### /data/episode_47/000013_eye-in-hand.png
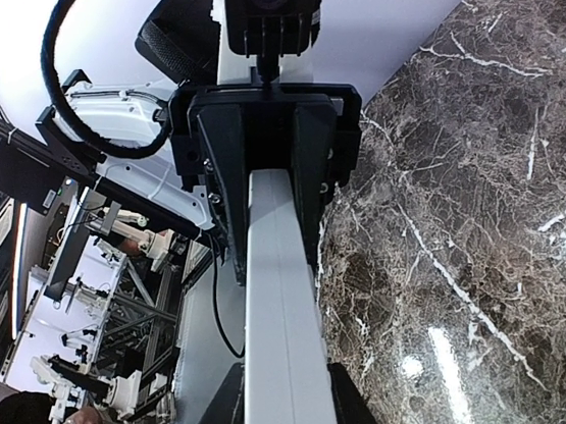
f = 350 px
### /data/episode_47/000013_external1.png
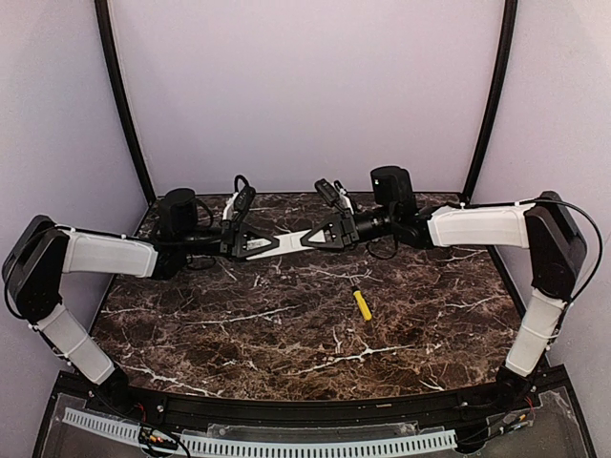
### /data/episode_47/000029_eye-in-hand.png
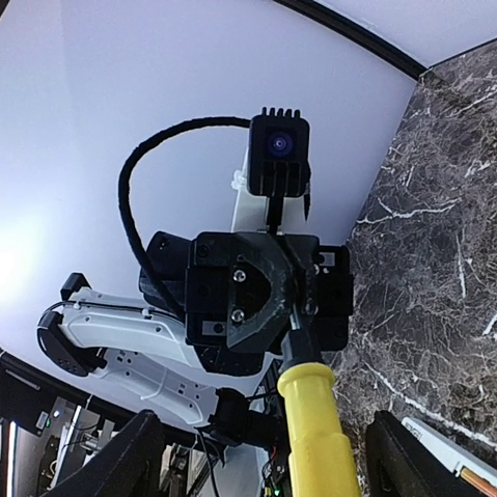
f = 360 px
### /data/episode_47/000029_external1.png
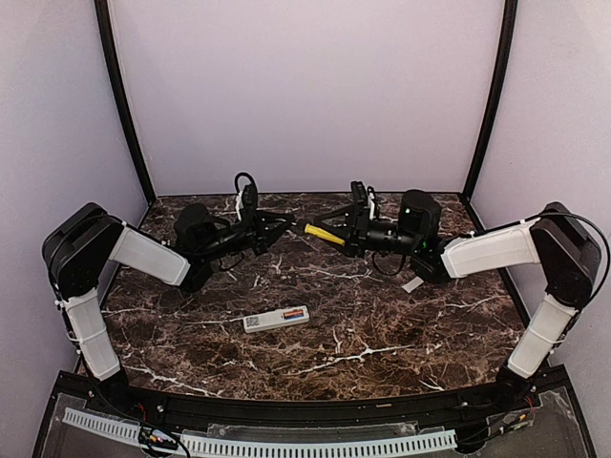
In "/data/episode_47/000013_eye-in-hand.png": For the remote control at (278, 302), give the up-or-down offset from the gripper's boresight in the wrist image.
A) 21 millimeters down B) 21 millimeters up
B)

